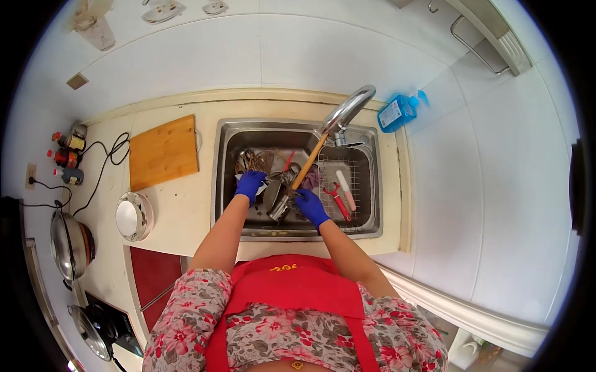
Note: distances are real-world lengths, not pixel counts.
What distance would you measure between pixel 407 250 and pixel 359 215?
0.244 metres

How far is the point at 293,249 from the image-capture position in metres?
0.589

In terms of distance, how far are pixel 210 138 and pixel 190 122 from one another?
110mm

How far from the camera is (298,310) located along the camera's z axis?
8.98 inches

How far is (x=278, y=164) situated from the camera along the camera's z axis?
82.3cm

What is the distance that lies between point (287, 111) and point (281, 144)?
21.4cm

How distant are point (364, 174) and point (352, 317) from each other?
0.600 meters

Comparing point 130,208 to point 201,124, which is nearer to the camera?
point 130,208

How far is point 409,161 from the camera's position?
0.640 meters

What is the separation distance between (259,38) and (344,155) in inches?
21.43

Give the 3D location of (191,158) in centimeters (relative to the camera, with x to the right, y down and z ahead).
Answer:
(-35.7, -10.4, 60.2)

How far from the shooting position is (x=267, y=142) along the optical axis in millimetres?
829

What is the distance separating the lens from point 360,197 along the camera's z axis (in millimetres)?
726

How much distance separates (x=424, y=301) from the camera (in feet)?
1.470

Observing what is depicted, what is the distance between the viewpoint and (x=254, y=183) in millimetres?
502

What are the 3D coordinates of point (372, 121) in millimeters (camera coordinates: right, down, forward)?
(328, -274, 711)

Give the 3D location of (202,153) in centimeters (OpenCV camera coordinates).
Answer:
(-31.9, -12.3, 61.5)

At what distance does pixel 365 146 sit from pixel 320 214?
370 millimetres

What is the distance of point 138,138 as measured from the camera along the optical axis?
1.878 ft
